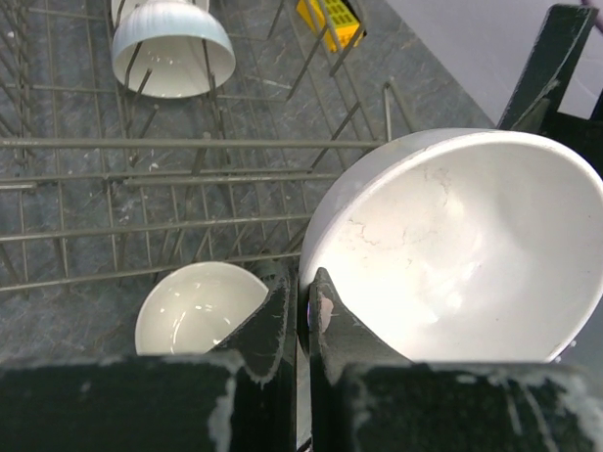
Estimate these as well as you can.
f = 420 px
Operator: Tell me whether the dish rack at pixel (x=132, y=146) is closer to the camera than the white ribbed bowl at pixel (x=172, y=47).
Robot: yep
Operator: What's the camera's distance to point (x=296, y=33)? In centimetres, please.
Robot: 67.0 cm or so.
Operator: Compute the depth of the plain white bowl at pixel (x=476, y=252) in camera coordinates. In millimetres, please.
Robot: The plain white bowl at pixel (x=476, y=252) sits about 174 mm away.
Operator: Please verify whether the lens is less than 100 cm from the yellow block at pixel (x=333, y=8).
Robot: yep
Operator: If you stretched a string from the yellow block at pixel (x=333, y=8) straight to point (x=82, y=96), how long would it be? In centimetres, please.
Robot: Around 41.8 cm, point to point.
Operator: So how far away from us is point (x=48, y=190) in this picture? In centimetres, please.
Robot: Somewhere near 42.3 cm.
